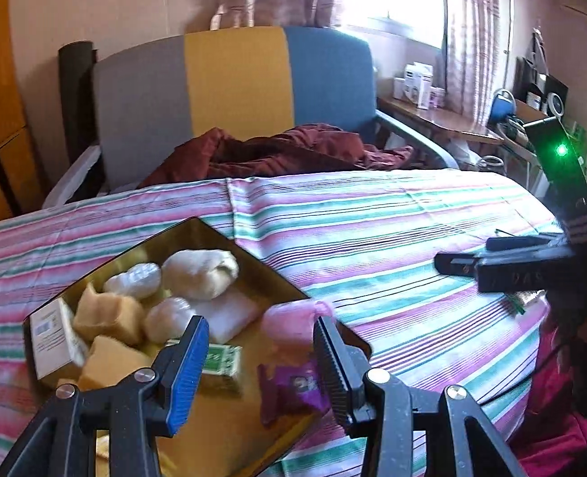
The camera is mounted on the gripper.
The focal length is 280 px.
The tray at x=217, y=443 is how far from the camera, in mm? Roughly 187 mm.
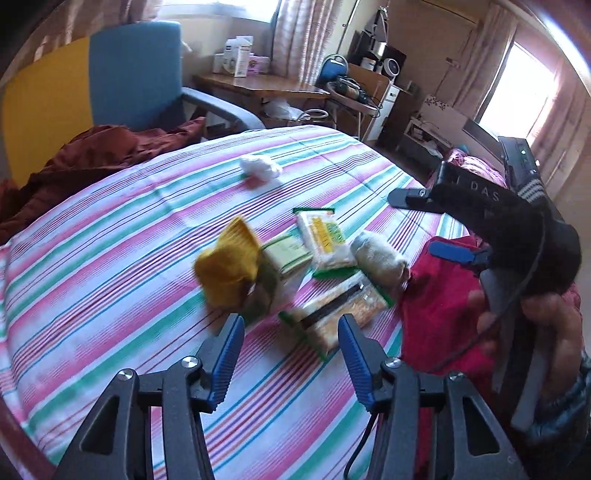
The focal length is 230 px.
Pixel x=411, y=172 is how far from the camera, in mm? Roughly 1915 mm.
